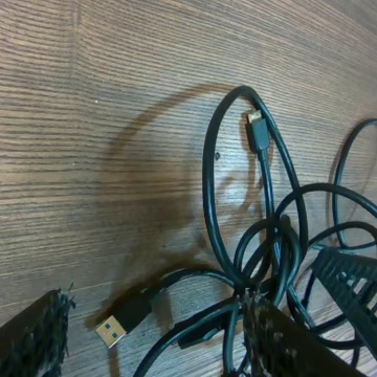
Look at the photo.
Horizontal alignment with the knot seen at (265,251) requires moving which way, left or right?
right
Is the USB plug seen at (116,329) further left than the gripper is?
yes
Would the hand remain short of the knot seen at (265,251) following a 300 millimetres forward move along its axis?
no
